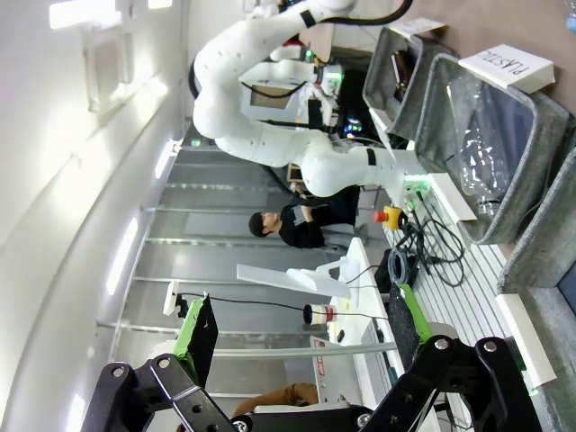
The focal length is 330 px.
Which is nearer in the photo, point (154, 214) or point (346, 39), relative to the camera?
point (346, 39)

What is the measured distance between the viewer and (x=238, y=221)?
3.925m

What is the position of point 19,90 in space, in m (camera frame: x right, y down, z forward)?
(-1.503, -0.741, 1.289)

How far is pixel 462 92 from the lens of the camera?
1.681 feet

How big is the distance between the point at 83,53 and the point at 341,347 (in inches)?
99.81

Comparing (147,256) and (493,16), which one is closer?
(493,16)

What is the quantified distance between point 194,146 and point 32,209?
3.526 m

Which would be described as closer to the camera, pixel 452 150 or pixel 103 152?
pixel 452 150

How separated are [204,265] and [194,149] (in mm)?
2203

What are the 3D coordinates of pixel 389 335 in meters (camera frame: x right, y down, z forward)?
(0.303, 0.336, 0.915)

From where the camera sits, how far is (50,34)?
1.438m

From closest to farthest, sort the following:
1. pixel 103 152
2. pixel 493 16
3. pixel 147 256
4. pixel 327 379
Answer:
pixel 493 16 < pixel 327 379 < pixel 103 152 < pixel 147 256

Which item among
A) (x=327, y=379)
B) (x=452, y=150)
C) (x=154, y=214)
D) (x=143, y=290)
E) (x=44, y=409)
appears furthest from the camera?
(x=154, y=214)

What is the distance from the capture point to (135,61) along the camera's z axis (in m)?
2.919

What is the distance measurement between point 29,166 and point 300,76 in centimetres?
172.6

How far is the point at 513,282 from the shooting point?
34.8cm

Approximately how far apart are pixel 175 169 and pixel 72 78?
2651 millimetres

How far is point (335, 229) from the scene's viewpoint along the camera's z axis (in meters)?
2.724

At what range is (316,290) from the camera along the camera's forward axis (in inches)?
39.41

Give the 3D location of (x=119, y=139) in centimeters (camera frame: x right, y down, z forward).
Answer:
(-160.0, -79.5, 279.0)

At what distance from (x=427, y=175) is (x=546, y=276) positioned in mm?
284

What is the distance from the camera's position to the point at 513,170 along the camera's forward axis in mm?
432

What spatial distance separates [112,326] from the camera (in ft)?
8.004
